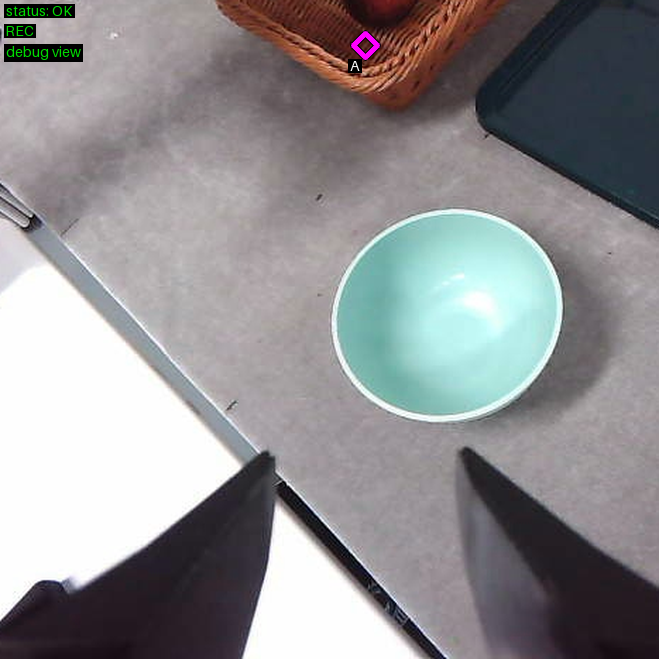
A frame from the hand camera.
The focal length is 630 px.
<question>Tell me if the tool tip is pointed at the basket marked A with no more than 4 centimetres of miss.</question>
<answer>no</answer>
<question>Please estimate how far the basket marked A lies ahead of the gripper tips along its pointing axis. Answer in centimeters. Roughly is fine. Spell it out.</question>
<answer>forty-two centimetres</answer>
